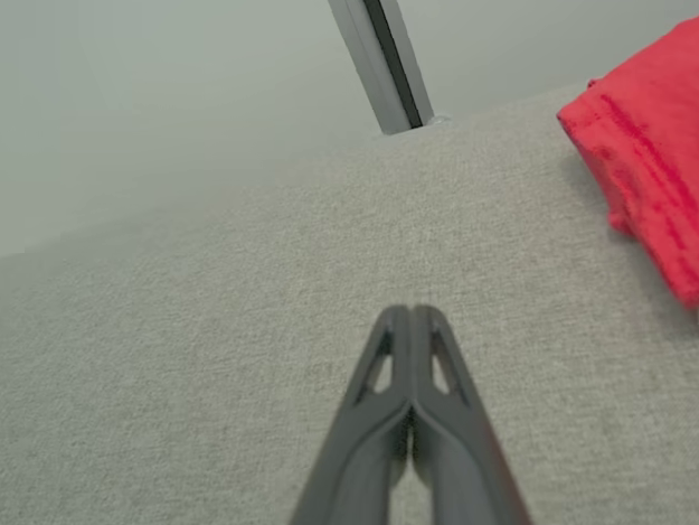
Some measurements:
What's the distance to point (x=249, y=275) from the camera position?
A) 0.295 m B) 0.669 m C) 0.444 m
A
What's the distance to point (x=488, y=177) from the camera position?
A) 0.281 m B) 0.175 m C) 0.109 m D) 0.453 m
A
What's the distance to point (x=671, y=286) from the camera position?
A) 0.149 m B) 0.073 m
A
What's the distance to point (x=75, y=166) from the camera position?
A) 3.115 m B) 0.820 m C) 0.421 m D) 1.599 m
B
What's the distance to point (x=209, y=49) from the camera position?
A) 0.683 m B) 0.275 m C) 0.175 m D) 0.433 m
A
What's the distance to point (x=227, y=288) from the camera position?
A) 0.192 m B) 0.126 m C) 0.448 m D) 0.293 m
D
